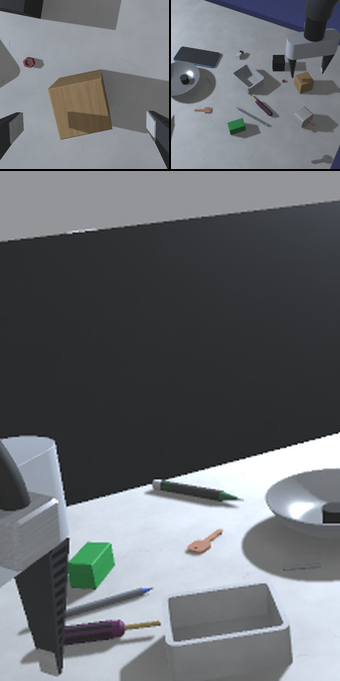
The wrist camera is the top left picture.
the nut left-right relation to gripper - left
fingertip-to-cube seen at x=80, y=105 distance - 2 cm
the nut distance from viewpoint - 18 cm
wrist cam up-down from the tool axis to the nut - up 4 cm
